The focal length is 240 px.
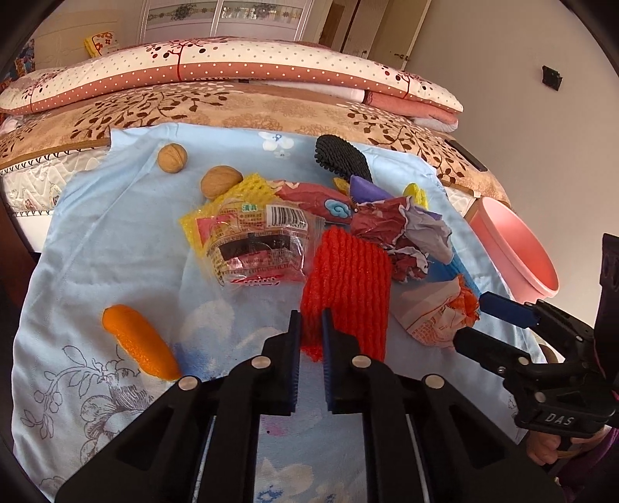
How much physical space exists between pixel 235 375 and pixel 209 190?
0.539ft

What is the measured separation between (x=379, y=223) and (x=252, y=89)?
0.48 meters

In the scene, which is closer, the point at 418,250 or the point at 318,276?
the point at 318,276

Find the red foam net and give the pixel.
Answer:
(348, 283)

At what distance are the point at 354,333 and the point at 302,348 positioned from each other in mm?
30

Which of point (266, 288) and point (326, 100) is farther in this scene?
point (326, 100)

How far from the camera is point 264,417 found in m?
0.11

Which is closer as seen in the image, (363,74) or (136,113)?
(136,113)

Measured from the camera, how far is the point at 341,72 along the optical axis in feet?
1.54

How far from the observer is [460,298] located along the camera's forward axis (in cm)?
14.2

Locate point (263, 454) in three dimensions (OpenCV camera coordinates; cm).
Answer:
(-2.5, 10.5, 9.1)

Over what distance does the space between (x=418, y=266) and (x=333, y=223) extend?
8.8 centimetres

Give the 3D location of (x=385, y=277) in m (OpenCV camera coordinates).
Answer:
(0.049, 0.015, 0.153)

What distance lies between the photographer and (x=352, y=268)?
0.487 ft

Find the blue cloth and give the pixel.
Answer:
(116, 240)

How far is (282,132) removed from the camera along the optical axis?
0.992 feet

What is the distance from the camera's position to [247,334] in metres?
0.14

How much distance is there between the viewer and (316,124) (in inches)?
15.27

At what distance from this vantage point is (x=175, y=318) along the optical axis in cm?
12.9
